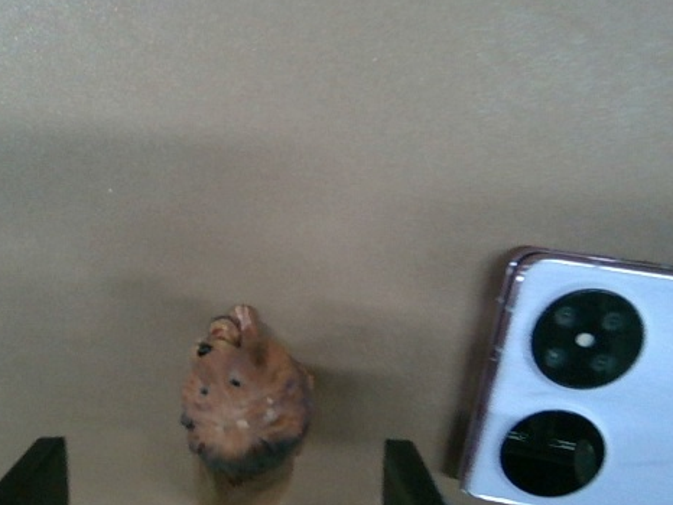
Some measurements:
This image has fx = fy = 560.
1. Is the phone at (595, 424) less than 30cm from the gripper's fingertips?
Yes.
